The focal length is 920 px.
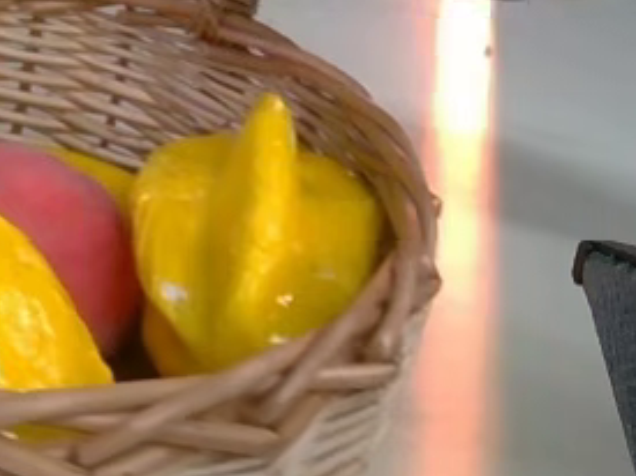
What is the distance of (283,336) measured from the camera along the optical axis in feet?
0.668

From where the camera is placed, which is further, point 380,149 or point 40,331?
point 380,149

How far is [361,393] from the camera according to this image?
0.184m

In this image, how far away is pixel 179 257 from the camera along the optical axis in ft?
0.727

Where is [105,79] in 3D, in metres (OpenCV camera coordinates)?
(-0.073, -0.055, 0.306)

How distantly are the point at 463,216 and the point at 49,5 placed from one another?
205 mm

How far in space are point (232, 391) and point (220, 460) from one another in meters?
0.016

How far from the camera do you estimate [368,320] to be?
0.185 metres

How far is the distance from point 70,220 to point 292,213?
64mm

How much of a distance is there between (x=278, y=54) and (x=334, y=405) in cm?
14.2

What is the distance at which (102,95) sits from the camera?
1.012 feet

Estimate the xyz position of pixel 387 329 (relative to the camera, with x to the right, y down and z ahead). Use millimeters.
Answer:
(13, 18, 186)

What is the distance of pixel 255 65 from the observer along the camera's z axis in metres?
0.291

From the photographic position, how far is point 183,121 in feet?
1.009

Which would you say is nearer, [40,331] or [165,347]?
[40,331]

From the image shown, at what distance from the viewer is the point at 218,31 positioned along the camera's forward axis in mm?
290

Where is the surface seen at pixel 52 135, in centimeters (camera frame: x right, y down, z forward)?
(-9.4, -3.6, 31.3)

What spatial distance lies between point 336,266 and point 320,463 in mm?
47

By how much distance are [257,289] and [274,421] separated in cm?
4.1

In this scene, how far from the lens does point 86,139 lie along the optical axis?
1.032ft
